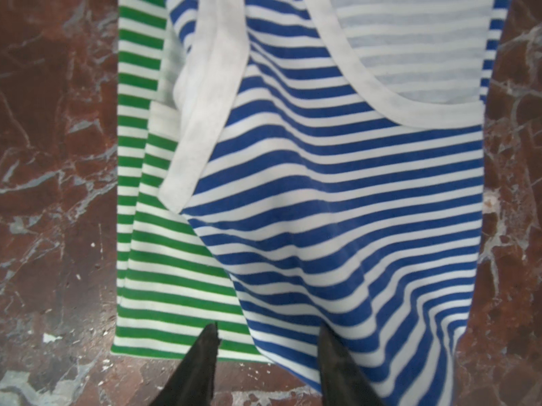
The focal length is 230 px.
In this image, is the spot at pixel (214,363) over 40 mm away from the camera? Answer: yes
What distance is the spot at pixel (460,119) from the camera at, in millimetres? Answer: 136 mm
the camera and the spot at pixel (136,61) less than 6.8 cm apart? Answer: no
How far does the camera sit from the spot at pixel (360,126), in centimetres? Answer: 12.9 cm
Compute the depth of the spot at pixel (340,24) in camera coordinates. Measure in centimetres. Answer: 12.3 cm
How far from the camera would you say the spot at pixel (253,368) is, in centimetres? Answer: 14.7 cm
